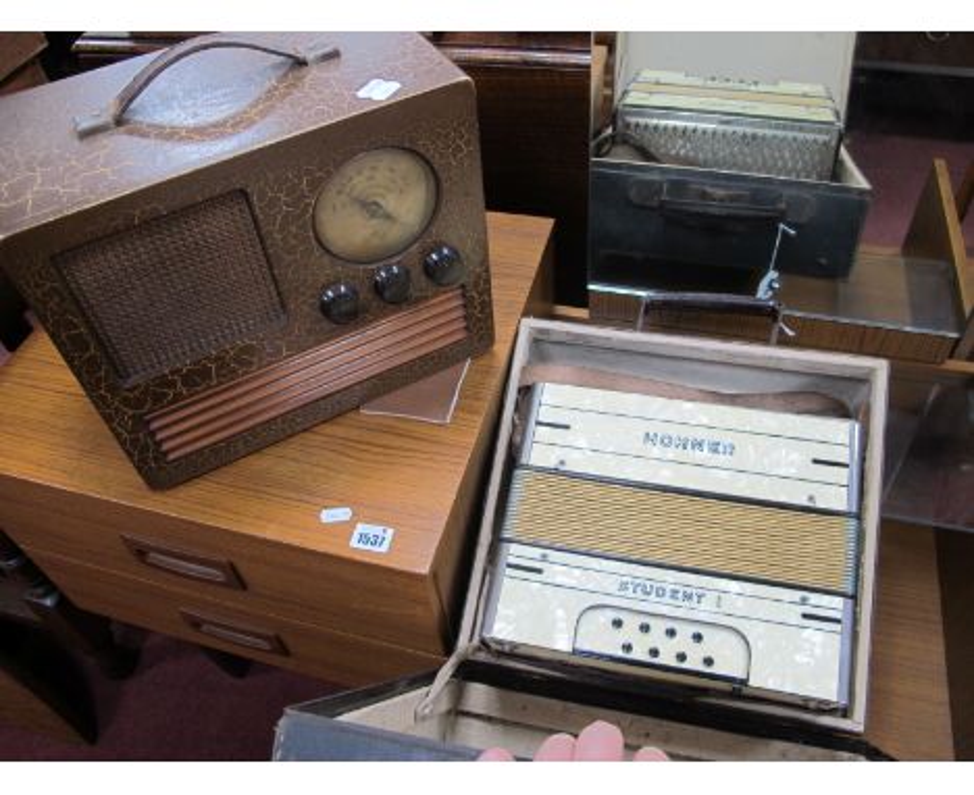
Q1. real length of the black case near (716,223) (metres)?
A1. 0.29 m

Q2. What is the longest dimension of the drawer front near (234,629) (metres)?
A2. 0.41 m

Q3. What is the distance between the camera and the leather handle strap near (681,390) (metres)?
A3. 1.20 m

